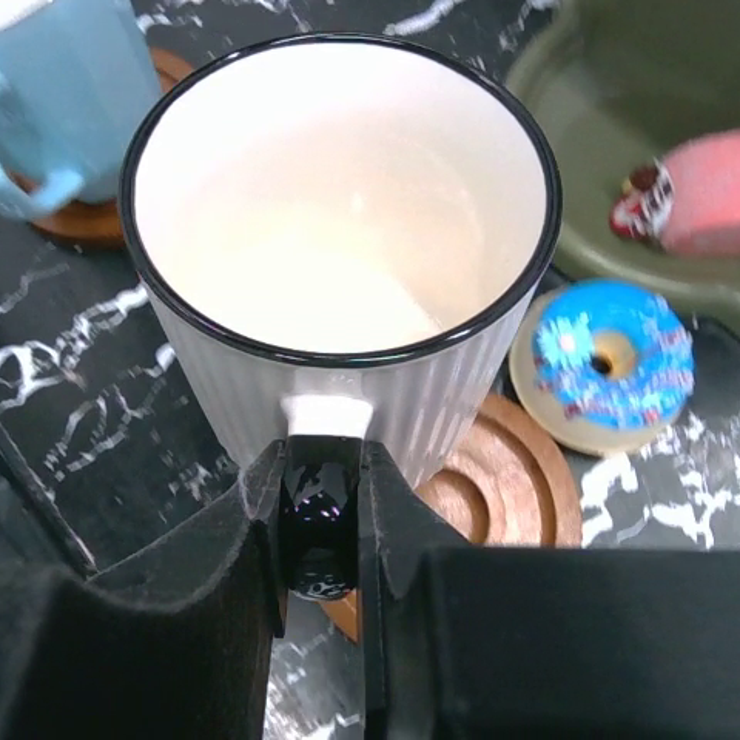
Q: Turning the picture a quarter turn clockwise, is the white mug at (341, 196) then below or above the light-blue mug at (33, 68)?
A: Below
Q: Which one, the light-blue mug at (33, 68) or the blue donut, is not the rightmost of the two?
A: The light-blue mug
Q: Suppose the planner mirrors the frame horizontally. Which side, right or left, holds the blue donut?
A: Left
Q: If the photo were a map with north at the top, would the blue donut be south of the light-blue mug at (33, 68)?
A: Yes
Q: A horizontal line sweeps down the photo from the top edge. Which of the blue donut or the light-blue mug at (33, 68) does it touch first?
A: The light-blue mug
